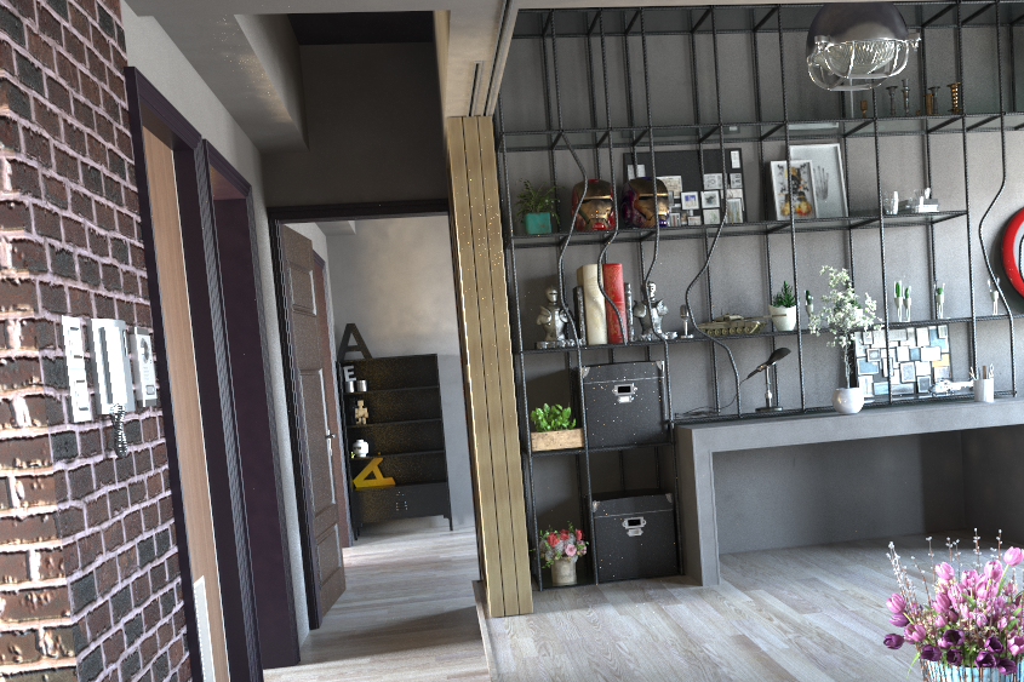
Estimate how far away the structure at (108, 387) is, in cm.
294.9
